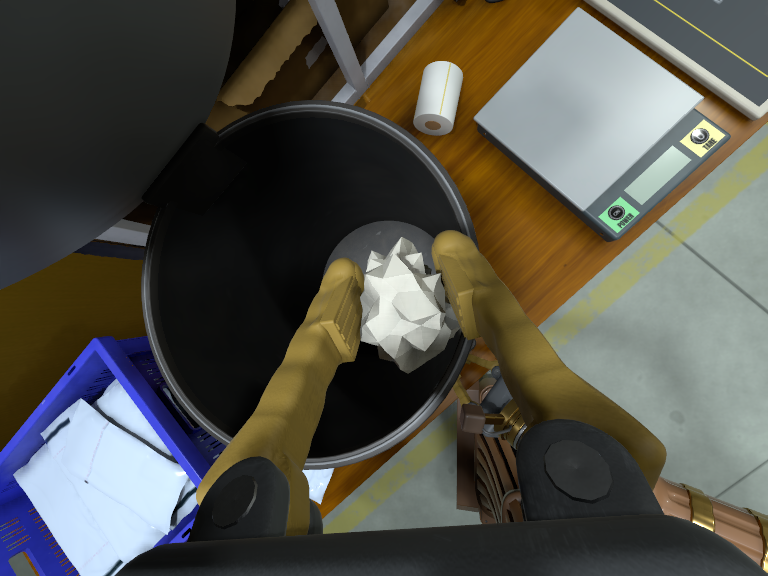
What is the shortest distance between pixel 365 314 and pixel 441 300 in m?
0.03

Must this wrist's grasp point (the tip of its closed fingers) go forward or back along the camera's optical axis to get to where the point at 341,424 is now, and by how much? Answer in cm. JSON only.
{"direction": "forward", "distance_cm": 11.3}

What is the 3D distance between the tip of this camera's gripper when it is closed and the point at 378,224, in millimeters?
396

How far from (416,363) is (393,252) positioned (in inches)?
1.81

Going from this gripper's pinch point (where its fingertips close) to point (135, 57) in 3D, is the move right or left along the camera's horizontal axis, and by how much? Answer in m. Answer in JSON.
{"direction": "left", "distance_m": 0.119}

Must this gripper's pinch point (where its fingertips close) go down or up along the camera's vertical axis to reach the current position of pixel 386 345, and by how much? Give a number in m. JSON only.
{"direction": "down", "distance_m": 0.028}

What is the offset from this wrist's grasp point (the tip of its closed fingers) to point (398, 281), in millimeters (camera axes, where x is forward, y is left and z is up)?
(-26, 2, -4)

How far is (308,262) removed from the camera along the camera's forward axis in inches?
18.52

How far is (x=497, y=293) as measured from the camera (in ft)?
0.30

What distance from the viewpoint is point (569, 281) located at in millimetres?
479

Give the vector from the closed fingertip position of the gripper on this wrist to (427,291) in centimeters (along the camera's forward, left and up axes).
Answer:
(-2.8, -0.8, -0.8)

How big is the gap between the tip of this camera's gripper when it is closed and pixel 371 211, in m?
0.34

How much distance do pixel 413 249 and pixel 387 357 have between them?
0.05m

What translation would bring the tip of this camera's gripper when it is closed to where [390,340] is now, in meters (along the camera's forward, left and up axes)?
(-0.023, 0.005, -0.026)

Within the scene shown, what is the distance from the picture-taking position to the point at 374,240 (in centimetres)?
51.9

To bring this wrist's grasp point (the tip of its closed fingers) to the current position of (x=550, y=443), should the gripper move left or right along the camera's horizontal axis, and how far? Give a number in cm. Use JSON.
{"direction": "right", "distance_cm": 2.1}

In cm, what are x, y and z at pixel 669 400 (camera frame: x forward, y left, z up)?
(116.8, -111.5, -43.9)

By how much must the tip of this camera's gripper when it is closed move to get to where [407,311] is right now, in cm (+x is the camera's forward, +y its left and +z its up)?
(-3.2, -0.1, -1.4)

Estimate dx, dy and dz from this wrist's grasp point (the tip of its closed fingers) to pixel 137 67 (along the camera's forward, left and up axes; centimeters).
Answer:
(0.2, 12.1, 9.5)

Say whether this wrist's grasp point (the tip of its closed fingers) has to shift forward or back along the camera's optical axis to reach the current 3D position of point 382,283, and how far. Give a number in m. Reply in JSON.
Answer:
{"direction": "back", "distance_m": 0.027}
